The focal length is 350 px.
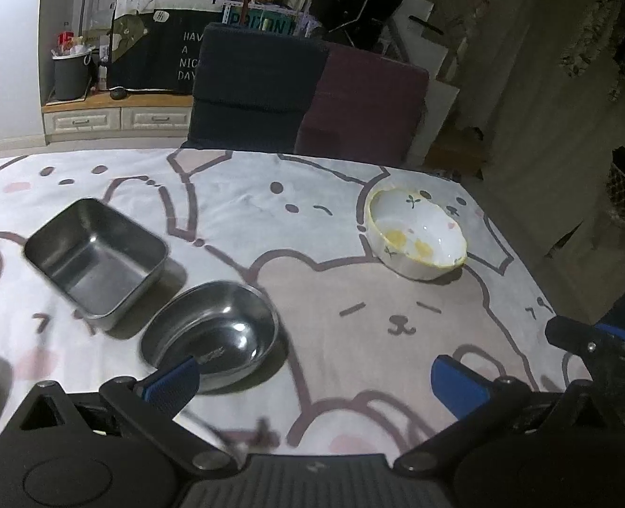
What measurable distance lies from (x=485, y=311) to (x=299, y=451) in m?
0.31

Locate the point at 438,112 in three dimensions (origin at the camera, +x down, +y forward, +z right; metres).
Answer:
(-0.991, 2.206, 0.866)

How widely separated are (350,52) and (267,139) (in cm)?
83.3

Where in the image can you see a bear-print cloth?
(363,309)

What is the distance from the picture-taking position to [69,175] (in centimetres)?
39.6

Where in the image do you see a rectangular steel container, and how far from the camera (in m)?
(96,256), 0.324 m

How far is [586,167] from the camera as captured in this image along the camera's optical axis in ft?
5.88

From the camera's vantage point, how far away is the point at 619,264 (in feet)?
5.15

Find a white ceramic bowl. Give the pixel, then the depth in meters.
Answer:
(417, 234), 0.485 meters

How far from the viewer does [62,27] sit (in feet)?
4.39

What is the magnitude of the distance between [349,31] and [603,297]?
2.21 metres

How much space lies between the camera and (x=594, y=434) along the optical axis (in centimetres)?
5.3

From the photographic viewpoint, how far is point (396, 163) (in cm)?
226.1

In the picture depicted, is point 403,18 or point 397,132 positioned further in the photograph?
point 397,132

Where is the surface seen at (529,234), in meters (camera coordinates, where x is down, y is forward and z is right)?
(-0.167, 2.300, 1.624)

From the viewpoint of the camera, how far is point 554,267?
6.784 feet

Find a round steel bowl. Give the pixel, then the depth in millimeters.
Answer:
(212, 333), 298 millimeters

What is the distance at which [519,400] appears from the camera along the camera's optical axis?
0.08 meters

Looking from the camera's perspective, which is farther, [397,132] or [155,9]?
[397,132]

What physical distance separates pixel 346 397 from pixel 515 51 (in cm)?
312.4

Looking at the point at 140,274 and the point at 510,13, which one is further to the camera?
the point at 510,13
